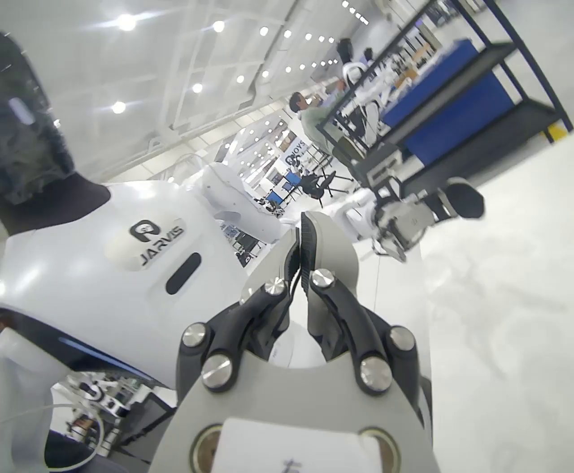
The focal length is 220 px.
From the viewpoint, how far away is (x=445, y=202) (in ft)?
0.94

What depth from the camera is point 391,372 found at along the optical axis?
0.06 meters

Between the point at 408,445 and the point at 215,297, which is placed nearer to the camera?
the point at 408,445

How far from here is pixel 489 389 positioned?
0.26m

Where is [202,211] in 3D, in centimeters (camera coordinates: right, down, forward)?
(-14.7, -3.2, 38.0)

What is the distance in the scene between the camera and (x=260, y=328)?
0.08 m

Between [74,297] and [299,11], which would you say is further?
[299,11]

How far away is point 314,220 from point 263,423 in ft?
0.27

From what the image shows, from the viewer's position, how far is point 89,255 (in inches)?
9.91

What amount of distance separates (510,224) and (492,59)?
2.825 feet

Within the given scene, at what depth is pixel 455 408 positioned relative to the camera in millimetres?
278

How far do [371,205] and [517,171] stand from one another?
371mm

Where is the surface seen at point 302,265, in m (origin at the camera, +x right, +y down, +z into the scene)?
(0.009, 0.020, 0.117)

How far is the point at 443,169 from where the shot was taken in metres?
1.26

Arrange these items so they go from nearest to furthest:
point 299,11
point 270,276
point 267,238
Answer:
point 270,276 < point 267,238 < point 299,11

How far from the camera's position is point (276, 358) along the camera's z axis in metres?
0.39

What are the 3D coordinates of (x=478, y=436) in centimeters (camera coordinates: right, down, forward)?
(23.9, 25.8, 23.7)

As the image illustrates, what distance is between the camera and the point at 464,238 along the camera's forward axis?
0.45 metres

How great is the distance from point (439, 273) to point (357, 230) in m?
0.19

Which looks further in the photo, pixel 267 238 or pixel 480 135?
pixel 480 135

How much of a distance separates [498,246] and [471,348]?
0.659ft

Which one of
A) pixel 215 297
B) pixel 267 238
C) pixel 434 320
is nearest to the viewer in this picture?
pixel 215 297

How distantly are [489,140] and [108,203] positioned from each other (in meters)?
1.61
